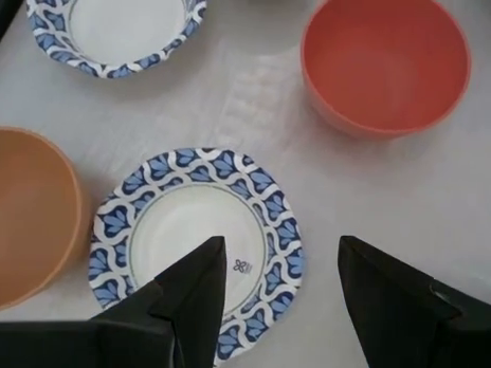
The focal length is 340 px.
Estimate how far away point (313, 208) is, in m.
0.358
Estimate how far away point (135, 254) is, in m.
0.341
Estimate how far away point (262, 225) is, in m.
0.346
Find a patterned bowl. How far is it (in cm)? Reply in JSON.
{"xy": [112, 40], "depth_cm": 38.9}
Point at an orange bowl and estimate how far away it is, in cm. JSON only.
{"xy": [387, 57], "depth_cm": 36.4}
